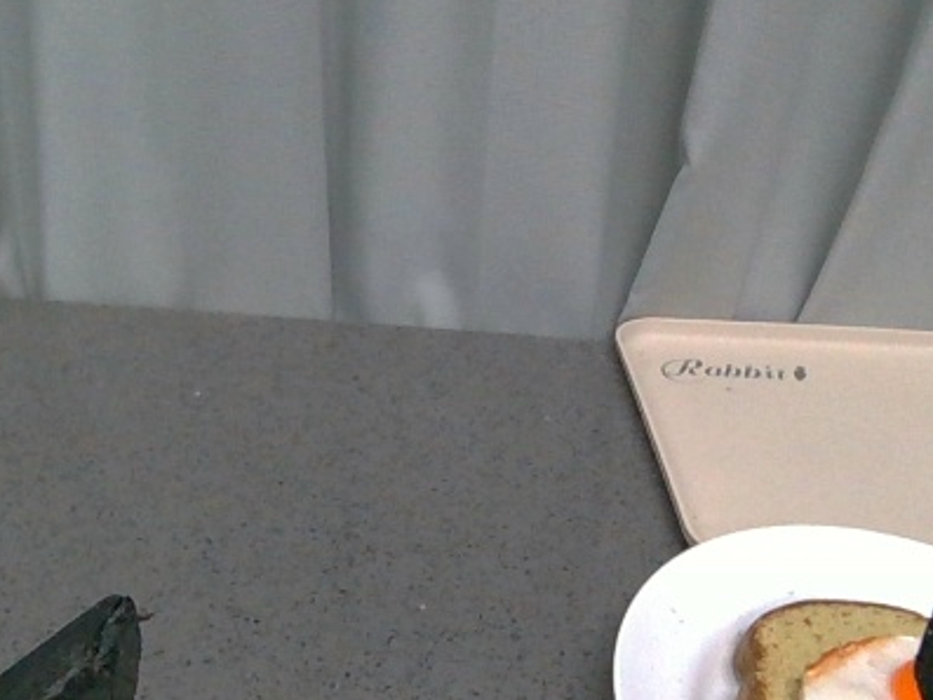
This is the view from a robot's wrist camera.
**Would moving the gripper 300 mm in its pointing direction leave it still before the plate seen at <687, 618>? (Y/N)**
N

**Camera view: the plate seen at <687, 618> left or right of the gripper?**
I'd say right.

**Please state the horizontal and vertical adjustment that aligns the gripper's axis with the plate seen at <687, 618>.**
Move 97 mm right and 190 mm down.

